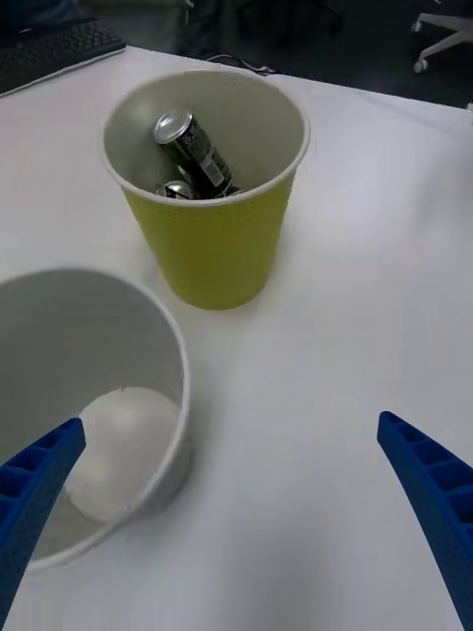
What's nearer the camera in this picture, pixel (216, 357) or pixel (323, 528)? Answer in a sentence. In this photo, of pixel (216, 357) and pixel (323, 528), the one closer to the camera is pixel (323, 528).
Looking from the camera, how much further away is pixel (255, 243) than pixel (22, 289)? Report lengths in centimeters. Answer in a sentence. Along the optical axis, pixel (255, 243) lies beyond pixel (22, 289) by 11.3 cm.
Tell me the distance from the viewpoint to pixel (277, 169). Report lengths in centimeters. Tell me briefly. Pixel (277, 169) has a depth from the camera of 47.4 cm.
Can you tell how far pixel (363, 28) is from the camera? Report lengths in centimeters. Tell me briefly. Pixel (363, 28) appears at a camera distance of 251.9 cm.
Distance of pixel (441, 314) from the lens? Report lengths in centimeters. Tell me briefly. Measured from the camera, pixel (441, 314) is 52.3 cm away.
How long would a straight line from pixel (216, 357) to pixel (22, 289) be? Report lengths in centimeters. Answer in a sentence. The segment joining pixel (216, 357) and pixel (22, 289) has a length of 25.7 cm.
